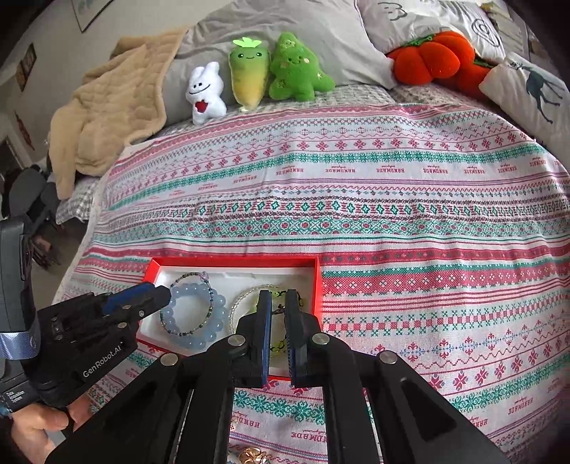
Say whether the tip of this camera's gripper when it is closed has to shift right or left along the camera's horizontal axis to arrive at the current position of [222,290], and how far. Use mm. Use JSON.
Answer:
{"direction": "left", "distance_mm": 53}

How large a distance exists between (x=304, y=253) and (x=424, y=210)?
156 millimetres

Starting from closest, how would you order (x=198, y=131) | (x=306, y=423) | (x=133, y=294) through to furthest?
(x=306, y=423), (x=133, y=294), (x=198, y=131)

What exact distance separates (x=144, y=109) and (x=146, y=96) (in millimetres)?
52

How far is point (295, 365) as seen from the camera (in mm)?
66

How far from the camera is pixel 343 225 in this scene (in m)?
0.231

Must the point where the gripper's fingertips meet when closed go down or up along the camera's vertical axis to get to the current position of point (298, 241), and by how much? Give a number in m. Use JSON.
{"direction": "up", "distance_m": 0.035}

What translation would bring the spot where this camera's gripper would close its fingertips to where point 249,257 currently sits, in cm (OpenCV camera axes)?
(-2.7, -2.2, 5.8)

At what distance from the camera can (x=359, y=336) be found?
171mm

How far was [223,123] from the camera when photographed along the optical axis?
1.348 feet

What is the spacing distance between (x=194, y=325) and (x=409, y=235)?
23.1 centimetres

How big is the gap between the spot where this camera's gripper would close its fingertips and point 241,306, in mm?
67

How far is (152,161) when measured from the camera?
44.4 centimetres

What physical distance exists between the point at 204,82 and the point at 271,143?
376mm

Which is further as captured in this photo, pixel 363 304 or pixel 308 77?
pixel 308 77

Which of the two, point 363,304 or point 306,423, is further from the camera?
point 363,304

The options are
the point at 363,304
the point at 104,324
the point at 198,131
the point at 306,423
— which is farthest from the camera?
the point at 198,131

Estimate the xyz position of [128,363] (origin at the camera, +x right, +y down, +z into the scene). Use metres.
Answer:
(-0.188, 0.152, 0.192)

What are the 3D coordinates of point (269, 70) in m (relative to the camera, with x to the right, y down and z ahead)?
(-0.026, -0.457, 0.459)

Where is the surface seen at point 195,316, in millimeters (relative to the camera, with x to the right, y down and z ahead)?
(-73, 66, 174)

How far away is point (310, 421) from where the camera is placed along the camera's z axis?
129 millimetres

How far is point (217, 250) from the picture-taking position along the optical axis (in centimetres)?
26.5

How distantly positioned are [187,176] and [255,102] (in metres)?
0.304

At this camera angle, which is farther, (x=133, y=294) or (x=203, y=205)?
(x=203, y=205)

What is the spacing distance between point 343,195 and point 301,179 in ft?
0.211

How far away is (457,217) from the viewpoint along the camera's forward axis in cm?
20.1

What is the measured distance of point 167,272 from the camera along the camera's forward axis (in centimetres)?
22.0
